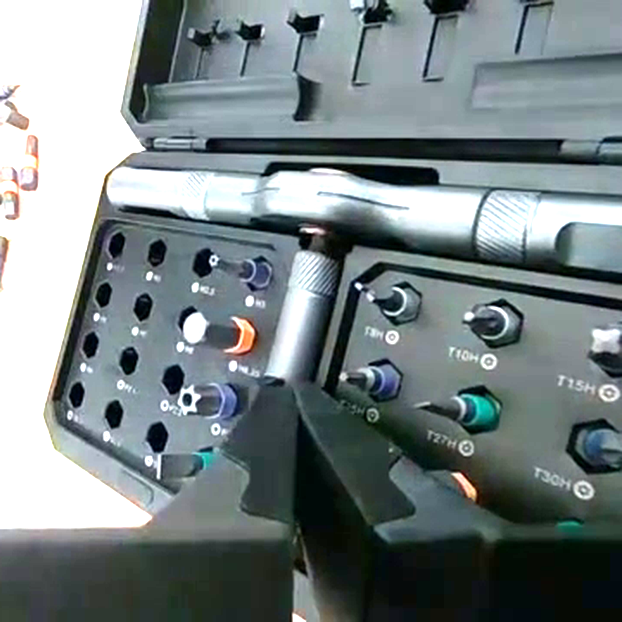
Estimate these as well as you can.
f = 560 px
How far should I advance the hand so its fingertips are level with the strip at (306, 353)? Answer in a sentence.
The fingertips would draw level with the strip at (306, 353) after a forward move of 0.4 inches.
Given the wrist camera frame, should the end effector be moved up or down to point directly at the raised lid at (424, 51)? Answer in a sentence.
To aim directly at the raised lid at (424, 51), the end effector must shift, in its own camera frame, up.
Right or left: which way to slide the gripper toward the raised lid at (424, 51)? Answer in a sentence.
To center on the raised lid at (424, 51), the arm must translate right.
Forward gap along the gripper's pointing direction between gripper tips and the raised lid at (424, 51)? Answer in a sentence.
In the pointing direction, the distance still to close between the jaws and the raised lid at (424, 51) is 1.4 inches.
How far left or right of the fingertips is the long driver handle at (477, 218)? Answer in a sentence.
Taken left-right from the claw, the long driver handle at (477, 218) is located 1.2 inches to the right.
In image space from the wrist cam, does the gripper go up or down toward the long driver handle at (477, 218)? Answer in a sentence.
In image space, the end effector points at the long driver handle at (477, 218) after moving up.
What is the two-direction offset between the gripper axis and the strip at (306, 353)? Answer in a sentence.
Lining up the fingers on the strip at (306, 353) means moving them 0.0 inches to the right and 0.3 inches up.
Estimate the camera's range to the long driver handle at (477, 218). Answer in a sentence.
The long driver handle at (477, 218) lies at roughly 3.9 inches from the camera.
